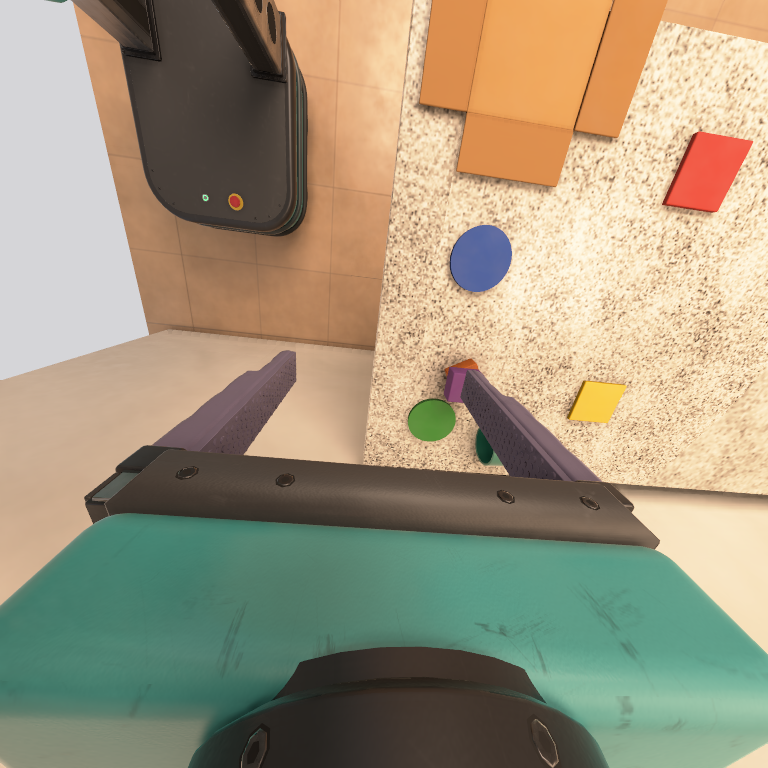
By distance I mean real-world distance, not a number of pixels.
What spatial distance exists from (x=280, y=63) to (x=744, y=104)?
101.9cm

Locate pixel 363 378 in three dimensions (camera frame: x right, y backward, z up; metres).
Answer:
(-0.080, -1.050, 0.021)

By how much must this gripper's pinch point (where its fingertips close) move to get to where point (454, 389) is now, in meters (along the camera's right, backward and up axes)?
(0.113, -0.216, -0.015)

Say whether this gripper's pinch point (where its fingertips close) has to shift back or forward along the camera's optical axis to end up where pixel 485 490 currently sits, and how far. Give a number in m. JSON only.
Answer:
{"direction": "back", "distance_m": 0.134}

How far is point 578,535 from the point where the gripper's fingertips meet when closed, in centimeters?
15.8

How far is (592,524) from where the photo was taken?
6.8cm

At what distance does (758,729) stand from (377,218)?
4.500 ft

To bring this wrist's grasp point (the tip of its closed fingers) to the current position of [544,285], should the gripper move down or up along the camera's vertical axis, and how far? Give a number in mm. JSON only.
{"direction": "up", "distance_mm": 147}

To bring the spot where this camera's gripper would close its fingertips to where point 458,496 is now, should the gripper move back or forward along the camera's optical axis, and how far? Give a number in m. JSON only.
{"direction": "back", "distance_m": 0.137}

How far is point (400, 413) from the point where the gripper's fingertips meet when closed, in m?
0.308

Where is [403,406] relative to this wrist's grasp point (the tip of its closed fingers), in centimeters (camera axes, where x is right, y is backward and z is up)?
(3.8, -29.4, -4.9)

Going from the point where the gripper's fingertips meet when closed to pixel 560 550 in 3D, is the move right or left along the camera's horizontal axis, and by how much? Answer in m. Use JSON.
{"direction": "right", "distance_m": 0.041}

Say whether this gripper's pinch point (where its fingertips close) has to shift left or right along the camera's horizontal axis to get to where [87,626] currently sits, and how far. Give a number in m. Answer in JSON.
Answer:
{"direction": "left", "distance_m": 0.041}

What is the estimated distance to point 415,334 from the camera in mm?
448

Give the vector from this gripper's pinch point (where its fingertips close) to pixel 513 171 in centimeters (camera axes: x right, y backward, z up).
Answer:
(17.3, -14.9, 27.4)

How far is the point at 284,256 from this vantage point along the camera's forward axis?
1.222 meters

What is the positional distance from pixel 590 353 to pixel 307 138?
126.7 cm

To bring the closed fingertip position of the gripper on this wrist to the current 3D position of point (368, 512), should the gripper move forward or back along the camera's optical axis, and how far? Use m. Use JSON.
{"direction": "back", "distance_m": 0.145}

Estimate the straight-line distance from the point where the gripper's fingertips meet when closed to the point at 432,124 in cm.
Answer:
35.3

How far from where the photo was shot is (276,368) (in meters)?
0.165
